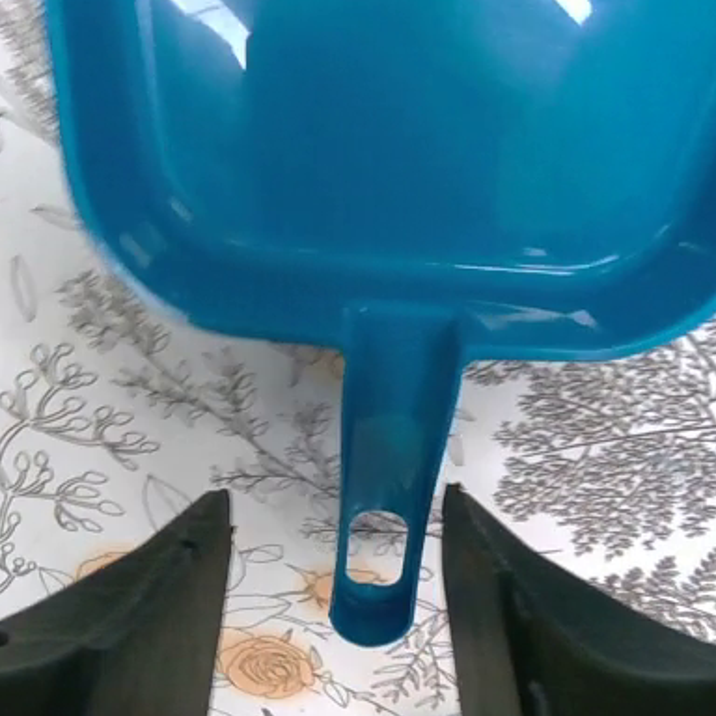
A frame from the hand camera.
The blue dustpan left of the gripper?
No.
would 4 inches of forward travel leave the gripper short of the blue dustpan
No.
